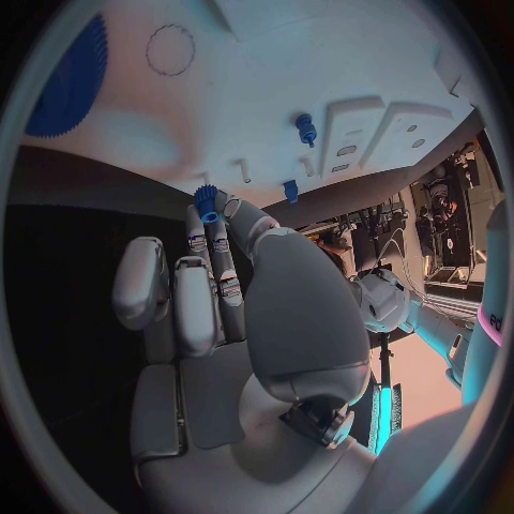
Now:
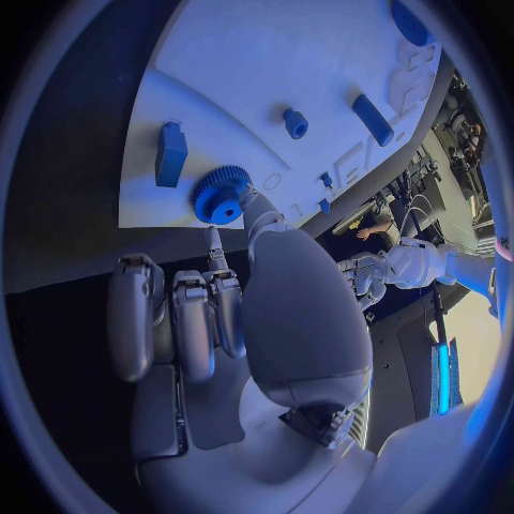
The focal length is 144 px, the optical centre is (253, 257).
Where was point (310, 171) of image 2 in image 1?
[278, 83]
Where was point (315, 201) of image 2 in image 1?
[280, 179]
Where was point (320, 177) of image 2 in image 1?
[297, 120]
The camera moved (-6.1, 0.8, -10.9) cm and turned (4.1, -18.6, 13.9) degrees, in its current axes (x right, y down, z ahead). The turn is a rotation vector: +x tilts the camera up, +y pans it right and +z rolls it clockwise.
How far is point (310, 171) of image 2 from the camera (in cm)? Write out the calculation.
In image 1: (278, 83)
Lens distortion: too large to triangulate
Estimated depth ≈ 17.3 cm
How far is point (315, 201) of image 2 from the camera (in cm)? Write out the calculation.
In image 1: (280, 179)
Lens distortion: too large to triangulate
Estimated depth ≈ 27.9 cm
